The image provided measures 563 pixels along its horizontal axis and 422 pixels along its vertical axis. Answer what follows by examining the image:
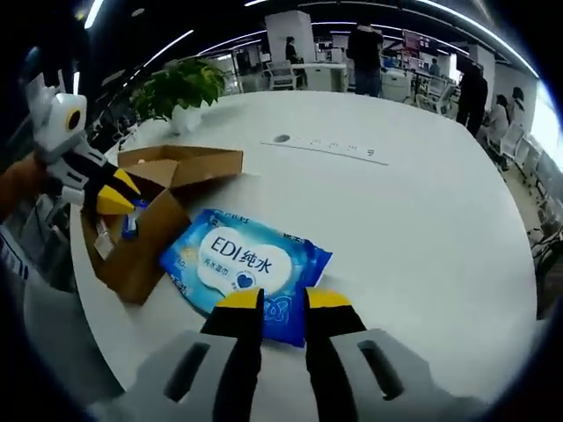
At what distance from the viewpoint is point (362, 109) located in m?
0.555

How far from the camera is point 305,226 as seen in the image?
0.246 meters

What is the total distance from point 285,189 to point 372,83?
2.591 meters

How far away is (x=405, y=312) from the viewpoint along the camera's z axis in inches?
5.66

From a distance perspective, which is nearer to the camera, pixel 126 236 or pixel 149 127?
pixel 126 236

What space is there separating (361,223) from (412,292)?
11.6 centimetres

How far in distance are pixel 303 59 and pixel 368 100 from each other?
16.342 ft

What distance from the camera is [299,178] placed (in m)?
0.319

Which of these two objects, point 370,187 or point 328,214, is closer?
point 328,214

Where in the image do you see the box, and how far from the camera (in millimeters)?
(155, 221), 194 millimeters

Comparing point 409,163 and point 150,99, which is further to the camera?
point 150,99

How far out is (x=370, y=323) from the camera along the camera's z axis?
0.147m

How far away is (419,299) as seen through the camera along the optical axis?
149 millimetres

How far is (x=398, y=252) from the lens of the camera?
19.6 cm

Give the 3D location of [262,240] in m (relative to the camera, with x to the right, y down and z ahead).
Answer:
(-0.021, 0.035, 0.197)

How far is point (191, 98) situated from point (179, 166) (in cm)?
49.1

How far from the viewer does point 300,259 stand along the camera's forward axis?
0.178 metres

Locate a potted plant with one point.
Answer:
[181,84]

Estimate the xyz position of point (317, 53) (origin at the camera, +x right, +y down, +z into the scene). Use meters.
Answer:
(0.990, -4.378, 3.817)
